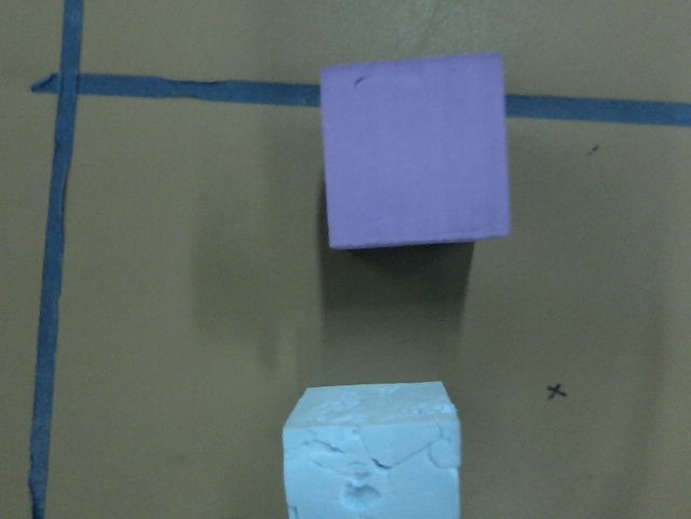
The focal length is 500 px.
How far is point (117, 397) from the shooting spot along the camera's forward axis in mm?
230

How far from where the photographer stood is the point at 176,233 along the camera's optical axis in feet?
0.751

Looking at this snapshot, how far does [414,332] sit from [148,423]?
129mm

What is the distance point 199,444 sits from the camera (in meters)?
0.228

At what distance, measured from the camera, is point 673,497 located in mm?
217

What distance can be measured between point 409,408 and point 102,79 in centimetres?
19.9

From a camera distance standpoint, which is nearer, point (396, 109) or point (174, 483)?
point (396, 109)

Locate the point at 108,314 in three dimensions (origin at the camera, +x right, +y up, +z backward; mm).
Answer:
(-110, -26, -230)

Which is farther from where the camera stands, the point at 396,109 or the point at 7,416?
the point at 7,416

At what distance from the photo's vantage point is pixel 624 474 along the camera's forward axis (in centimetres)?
21.8

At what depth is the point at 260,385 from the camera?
22.7 cm

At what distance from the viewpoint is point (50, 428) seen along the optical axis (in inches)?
9.11

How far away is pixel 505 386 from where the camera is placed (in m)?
0.221

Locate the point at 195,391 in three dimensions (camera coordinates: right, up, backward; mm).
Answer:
(-69, -61, -228)

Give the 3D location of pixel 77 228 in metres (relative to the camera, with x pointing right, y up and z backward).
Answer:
(-0.125, 0.014, -0.231)

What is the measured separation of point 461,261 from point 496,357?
0.148 feet

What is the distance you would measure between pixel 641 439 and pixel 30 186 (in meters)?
0.299

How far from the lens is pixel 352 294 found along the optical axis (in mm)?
225

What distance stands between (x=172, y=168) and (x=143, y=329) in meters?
0.075

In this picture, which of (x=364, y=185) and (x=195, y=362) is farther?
(x=195, y=362)

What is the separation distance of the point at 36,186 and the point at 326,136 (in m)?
0.153
